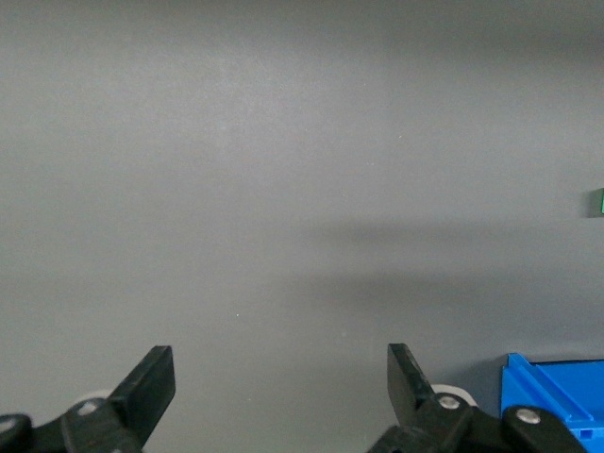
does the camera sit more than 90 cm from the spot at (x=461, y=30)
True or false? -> false
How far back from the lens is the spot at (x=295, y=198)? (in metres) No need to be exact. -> Its depth is about 0.50 m.
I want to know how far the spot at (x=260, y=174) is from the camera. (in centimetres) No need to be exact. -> Approximately 49 cm.
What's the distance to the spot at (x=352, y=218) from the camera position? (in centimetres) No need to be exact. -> Roughly 50 cm from the viewpoint.
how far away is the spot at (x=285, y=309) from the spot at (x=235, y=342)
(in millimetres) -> I'd say 93 mm.
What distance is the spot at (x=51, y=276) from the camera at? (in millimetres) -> About 530 mm from the camera.
